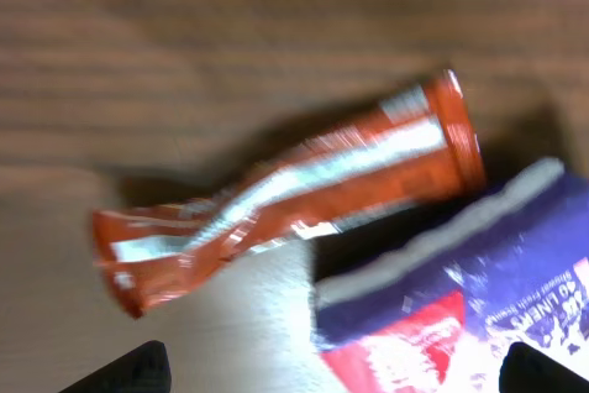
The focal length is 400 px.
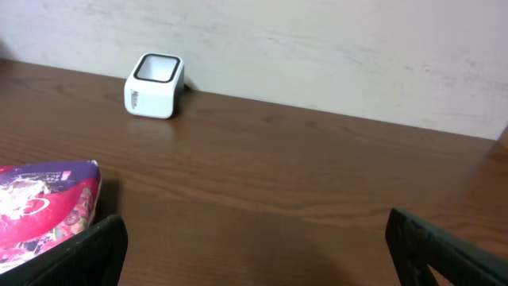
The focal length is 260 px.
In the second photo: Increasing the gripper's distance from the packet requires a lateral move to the right.
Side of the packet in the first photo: right.
